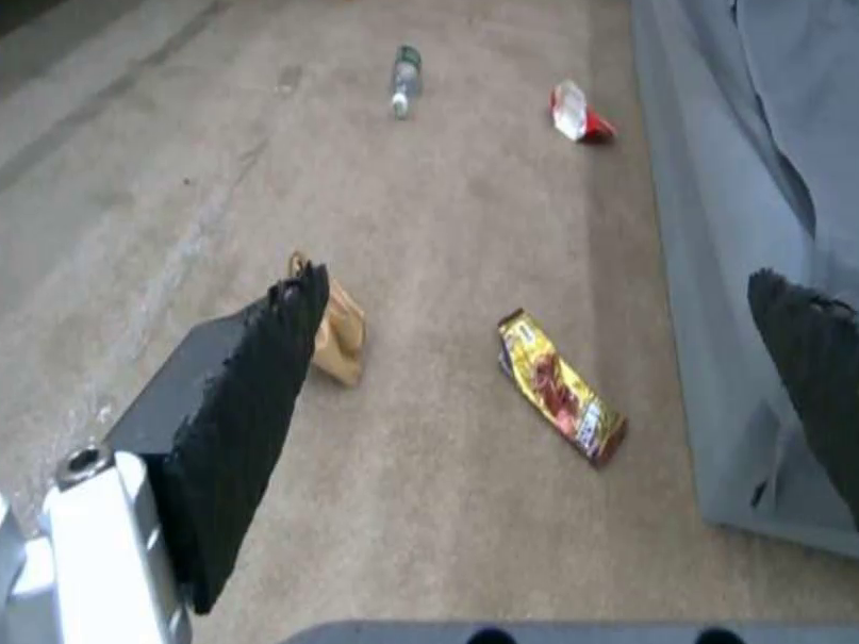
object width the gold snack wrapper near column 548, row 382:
2.8 inches
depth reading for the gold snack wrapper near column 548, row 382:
27.8 inches
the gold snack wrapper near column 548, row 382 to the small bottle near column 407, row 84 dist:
26.0 inches
